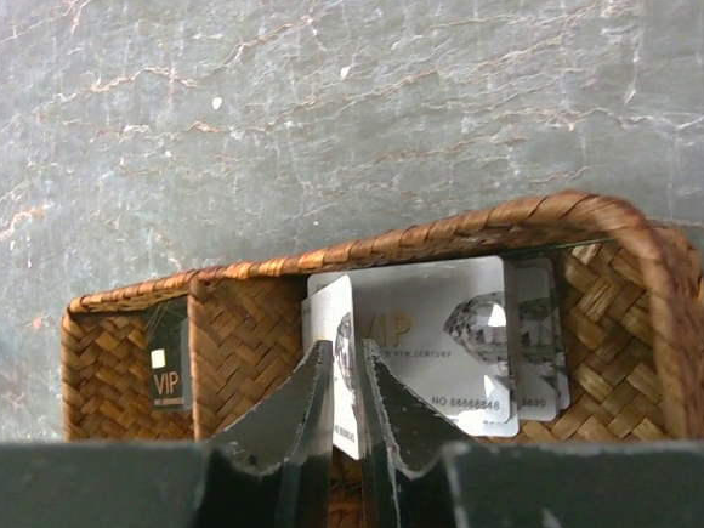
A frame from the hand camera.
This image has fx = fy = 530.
Would cropping away the right half of this picture keep the part of the basket at column 239, row 299 in view?
[a] no
[b] yes
b
If the camera swivels sideways, in which direction, left or right, does the basket at column 239, row 299 get centred before it is lost?
[a] left
[b] right
a
